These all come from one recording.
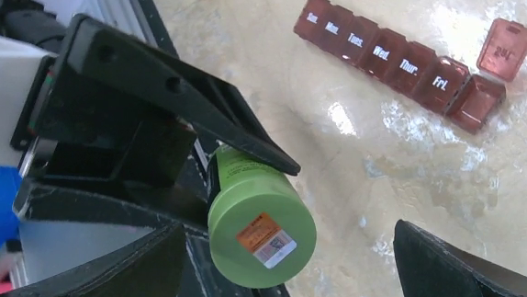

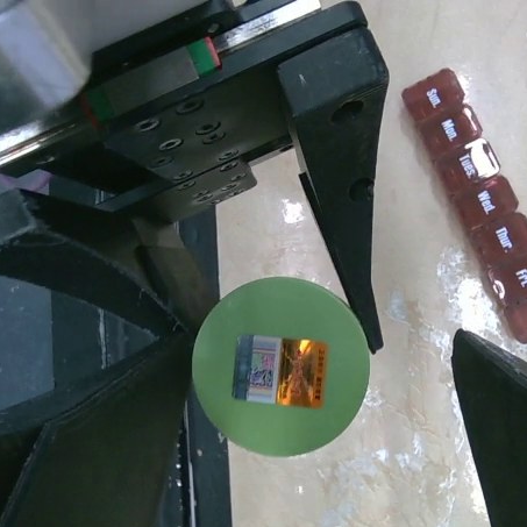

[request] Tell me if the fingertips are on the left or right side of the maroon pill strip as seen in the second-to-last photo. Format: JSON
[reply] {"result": "left"}
